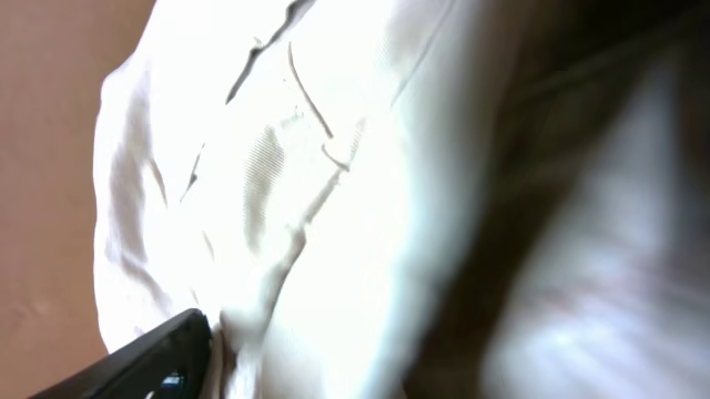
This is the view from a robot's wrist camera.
For the surface at 70,63 and the surface at 107,367, how much farther from the camera is the first?

0.165 m

For the surface at 21,71 and the surface at 198,350, how much farther from the camera is the first?

0.127 m

For the surface at 109,40 and the surface at 201,317, how much farther from the camera is the first?

0.141 m

What's the depth of the surface at 132,354 in this frame?

0.067 m

